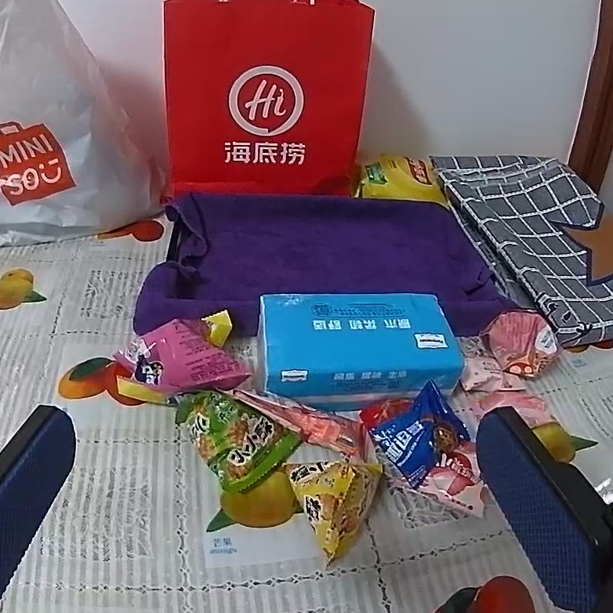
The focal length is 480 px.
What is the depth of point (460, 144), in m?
0.712
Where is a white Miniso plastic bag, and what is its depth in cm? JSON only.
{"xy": [26, 132], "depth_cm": 44.7}
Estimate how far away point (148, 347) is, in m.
0.341
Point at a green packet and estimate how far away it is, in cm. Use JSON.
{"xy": [239, 444], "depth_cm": 31.0}
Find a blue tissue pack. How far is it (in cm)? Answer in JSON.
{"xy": [335, 352], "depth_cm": 34.7}
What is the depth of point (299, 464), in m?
0.315
